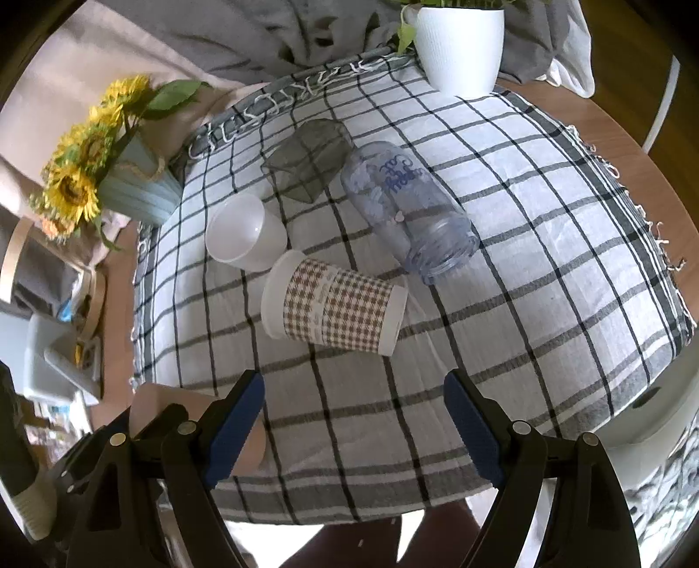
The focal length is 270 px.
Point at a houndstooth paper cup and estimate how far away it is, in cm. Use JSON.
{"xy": [337, 306], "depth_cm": 17.1}
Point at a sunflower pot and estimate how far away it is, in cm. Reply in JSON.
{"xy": [136, 188], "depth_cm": 28.7}
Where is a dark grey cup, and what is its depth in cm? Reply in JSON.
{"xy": [306, 160], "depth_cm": 23.9}
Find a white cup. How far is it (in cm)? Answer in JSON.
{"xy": [245, 232], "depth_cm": 21.5}
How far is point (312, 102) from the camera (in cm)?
36.2
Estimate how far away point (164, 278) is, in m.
0.322
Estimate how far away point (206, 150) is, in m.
0.403
